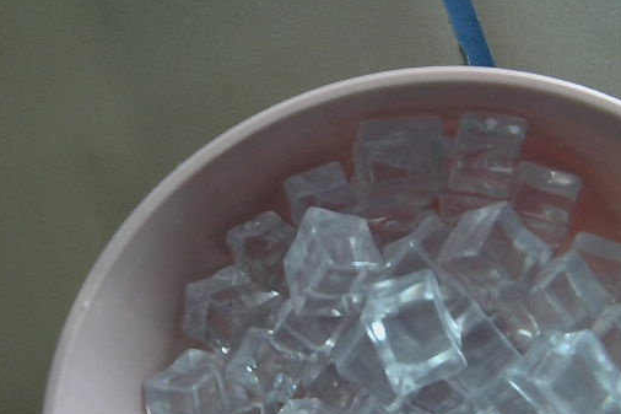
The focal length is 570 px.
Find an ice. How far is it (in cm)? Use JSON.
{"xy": [331, 257], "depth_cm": 15.8}
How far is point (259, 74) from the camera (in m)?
0.226
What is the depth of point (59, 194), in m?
0.233
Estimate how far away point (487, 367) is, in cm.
17.4
